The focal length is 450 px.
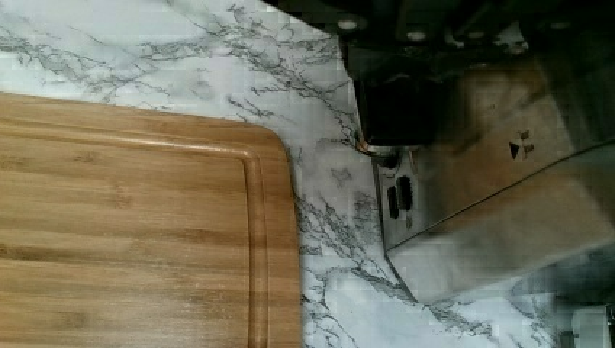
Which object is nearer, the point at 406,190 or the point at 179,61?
the point at 406,190

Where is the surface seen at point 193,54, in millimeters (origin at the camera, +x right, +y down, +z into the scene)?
(-78, -75, 290)

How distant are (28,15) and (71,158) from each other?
0.377ft

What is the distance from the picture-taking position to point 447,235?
17.7cm

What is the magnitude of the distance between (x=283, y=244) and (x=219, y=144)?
6.7cm

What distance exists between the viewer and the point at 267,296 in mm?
229

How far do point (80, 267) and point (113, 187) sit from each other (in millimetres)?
42

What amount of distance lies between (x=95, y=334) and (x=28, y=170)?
0.090 m

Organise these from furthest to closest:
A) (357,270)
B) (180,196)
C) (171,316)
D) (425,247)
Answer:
(357,270)
(180,196)
(171,316)
(425,247)

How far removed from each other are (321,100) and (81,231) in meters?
0.159

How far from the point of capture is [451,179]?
170 millimetres

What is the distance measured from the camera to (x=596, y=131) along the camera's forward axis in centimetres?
11.3

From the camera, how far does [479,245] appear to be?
16.2cm

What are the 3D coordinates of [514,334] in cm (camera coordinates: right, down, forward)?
(11.6, 9.5, 26.0)

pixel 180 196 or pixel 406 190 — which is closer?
pixel 406 190

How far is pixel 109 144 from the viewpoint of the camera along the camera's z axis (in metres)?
0.241

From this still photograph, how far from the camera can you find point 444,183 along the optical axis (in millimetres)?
175

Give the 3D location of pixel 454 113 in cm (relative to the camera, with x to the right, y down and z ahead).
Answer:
(5.2, -2.1, 16.5)

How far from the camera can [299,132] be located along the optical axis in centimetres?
28.3

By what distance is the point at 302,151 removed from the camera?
27.9 centimetres

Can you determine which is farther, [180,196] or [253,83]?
[253,83]

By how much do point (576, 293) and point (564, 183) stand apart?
0.582ft

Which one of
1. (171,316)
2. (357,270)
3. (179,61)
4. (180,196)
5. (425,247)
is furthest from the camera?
(179,61)
